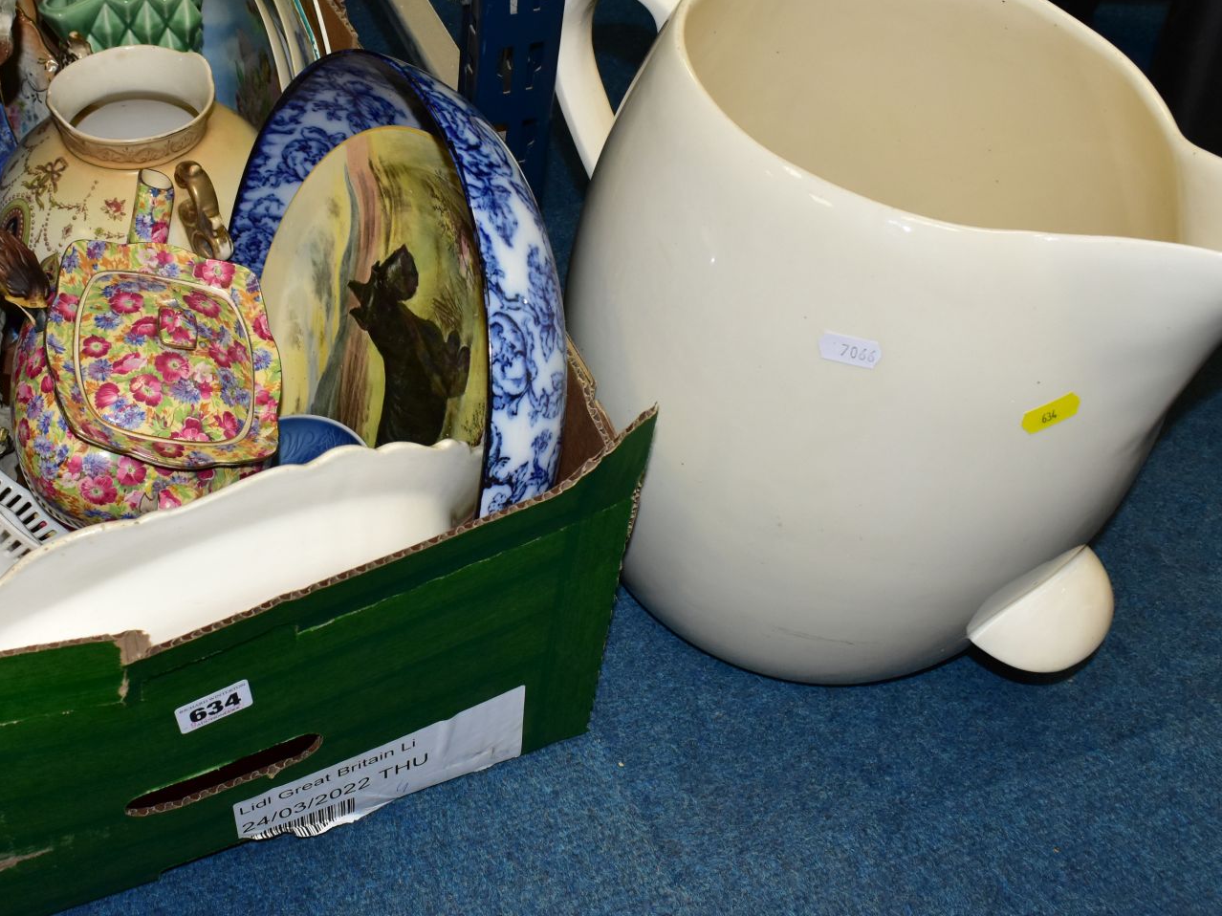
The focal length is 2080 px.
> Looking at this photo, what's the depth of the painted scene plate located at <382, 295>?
99.4 centimetres
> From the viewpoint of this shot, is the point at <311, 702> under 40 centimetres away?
nope
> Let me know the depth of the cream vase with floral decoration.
99.5 centimetres
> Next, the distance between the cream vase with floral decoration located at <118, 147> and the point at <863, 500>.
38.7 centimetres
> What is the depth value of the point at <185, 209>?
97.9 centimetres
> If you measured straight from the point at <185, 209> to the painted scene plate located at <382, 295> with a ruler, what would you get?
10.2 centimetres
